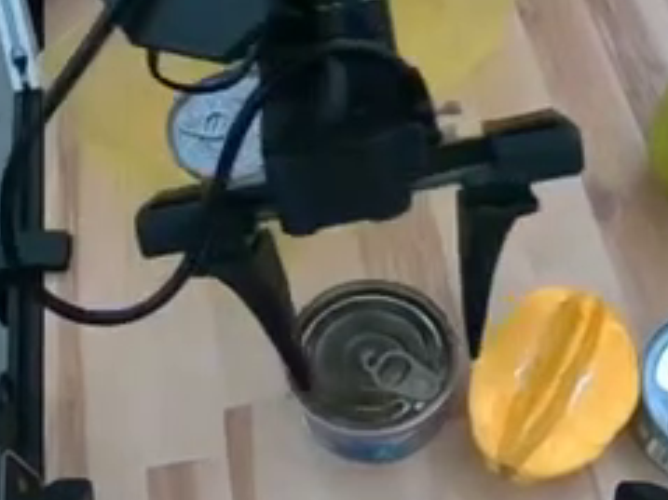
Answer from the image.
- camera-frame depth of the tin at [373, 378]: 43.1 centimeters.
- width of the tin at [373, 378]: 7.0 centimeters.
